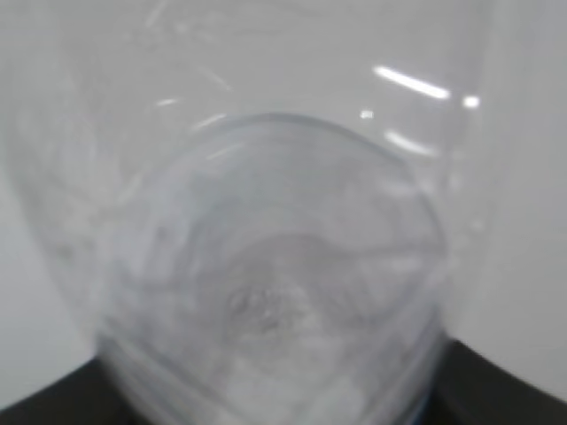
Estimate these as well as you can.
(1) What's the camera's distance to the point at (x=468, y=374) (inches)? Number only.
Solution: 3
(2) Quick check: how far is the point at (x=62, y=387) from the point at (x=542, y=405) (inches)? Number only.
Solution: 3
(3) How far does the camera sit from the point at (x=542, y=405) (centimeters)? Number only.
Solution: 6
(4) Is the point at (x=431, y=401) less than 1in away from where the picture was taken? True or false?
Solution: False
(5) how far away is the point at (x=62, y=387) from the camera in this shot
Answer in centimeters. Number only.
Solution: 7
